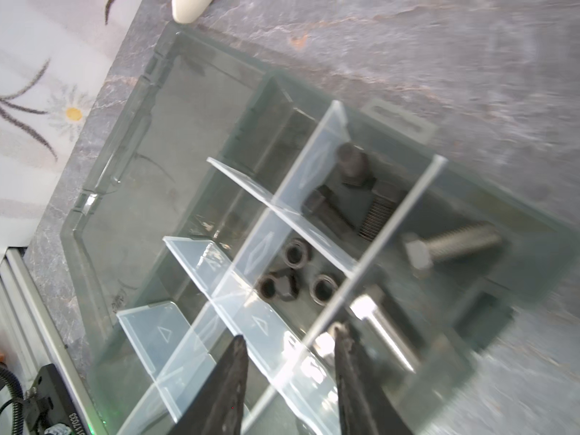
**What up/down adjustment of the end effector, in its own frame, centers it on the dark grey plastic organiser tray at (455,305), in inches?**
1.3 down

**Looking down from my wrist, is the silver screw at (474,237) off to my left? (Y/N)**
N

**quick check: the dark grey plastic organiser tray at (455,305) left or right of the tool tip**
right

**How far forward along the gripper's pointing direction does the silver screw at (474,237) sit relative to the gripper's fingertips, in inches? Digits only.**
2.3

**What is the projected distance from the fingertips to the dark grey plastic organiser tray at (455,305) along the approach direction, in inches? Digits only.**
1.9

